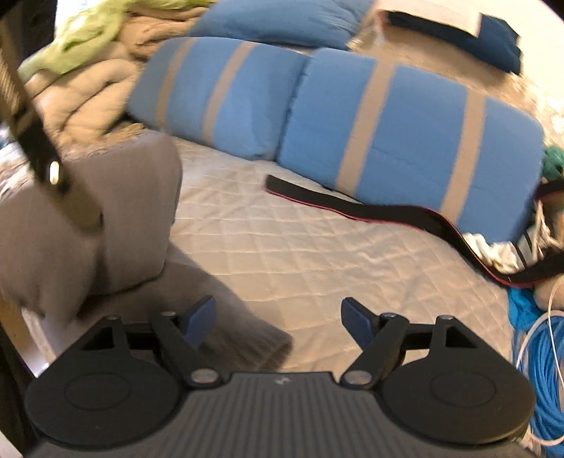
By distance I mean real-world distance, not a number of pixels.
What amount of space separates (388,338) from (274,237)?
12.36 inches

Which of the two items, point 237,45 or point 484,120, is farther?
point 237,45

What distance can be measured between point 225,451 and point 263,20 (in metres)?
0.829

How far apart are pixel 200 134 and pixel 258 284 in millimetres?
508

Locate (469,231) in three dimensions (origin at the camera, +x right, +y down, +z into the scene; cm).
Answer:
(35.2, -0.9, 39.1)

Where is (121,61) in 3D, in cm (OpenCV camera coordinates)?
(-50.4, -55.8, 57.3)

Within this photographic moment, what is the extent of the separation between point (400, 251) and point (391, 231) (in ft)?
0.147

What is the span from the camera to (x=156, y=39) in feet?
2.094

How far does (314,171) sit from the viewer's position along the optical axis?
1.741ft

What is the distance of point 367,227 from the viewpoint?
424 millimetres

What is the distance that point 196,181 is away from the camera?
45.9 centimetres

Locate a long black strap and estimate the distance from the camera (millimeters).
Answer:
(352, 208), 457 millimeters

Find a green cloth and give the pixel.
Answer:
(94, 25)

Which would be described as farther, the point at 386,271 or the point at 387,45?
the point at 387,45

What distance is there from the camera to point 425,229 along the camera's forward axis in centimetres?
40.5

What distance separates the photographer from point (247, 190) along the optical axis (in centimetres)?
48.1

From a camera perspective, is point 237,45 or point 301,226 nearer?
point 301,226

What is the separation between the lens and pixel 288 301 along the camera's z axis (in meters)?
0.277

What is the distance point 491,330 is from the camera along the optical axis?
0.254 metres
